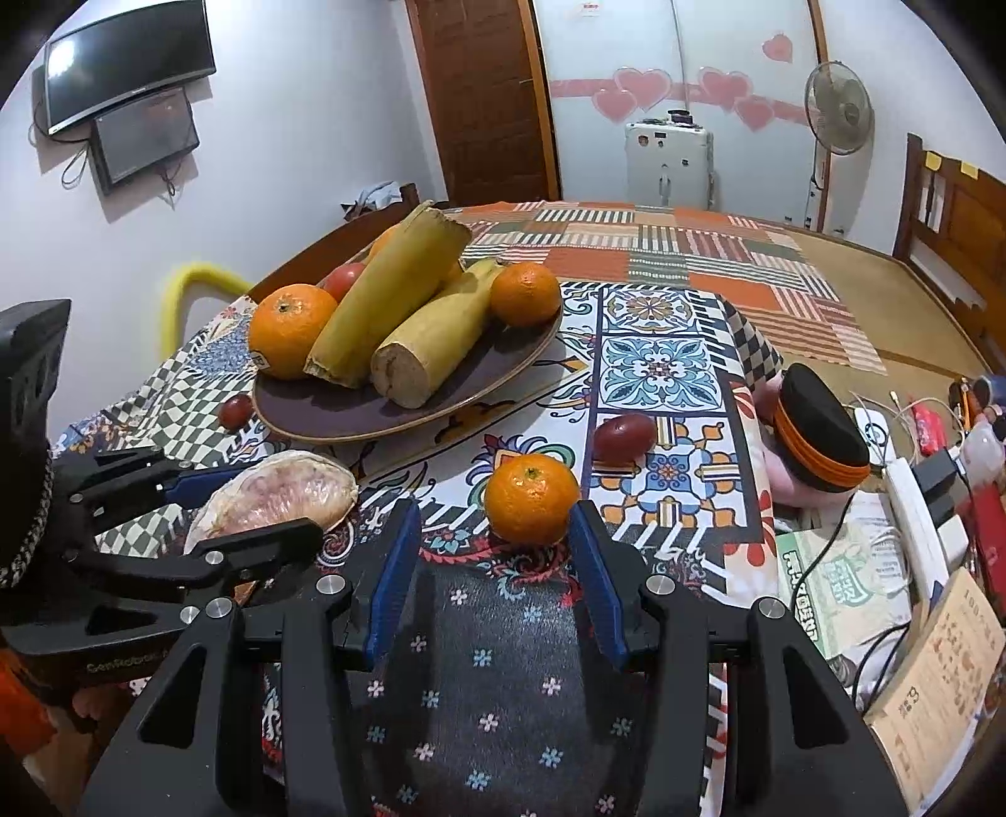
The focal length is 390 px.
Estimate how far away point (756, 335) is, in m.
0.27
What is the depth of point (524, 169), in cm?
226.6
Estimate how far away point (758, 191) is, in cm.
137.2
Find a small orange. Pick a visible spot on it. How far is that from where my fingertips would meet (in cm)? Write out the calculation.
Where the fingertips would meet: pixel (494, 525), depth ~ 12.9 cm
Small orange: pixel (532, 492), depth ~ 12.2 cm
Forward = object depth - fingertip depth = 12.2 - 12.9 = -0.7 cm
Right of the fingertips ~ 1.2 cm
Down from the fingertips ~ -1.3 cm
Straight-line distance = sqrt(forward**2 + right**2 + down**2) = sqrt((-0.7)**2 + 1.2**2 + (-1.3)**2) = 1.9 cm
